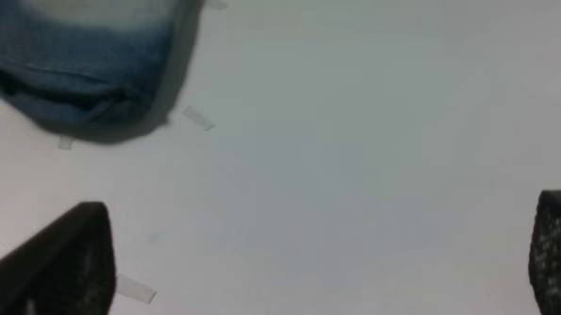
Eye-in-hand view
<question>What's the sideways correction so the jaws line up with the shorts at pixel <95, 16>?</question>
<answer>My estimate is 17.2 cm left.</answer>
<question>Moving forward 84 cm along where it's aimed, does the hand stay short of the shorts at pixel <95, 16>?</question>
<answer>no</answer>
